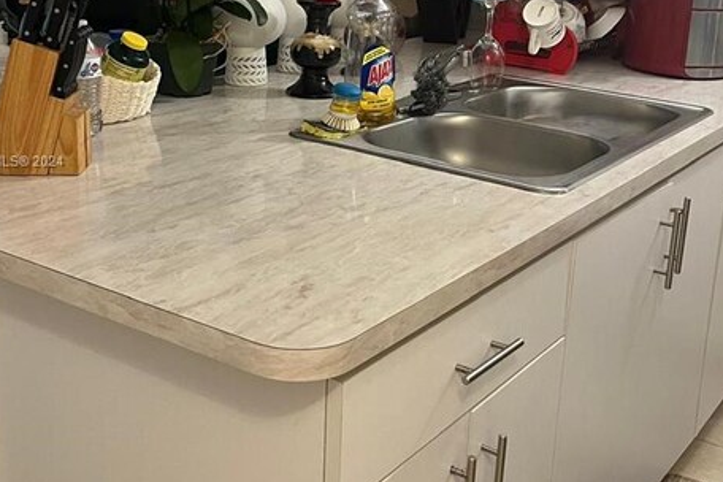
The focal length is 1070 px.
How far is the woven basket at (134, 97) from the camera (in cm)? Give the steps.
Endpoints: (157, 64), (104, 125)
Physical size: about 13.8 cm
Apparent size = sqrt((157 - 104)^2 + (125 - 64)^2) = 81 px
Depth = focal length * physical size / apparent size = 1070 * 13.8 / 81 = 182.3 cm
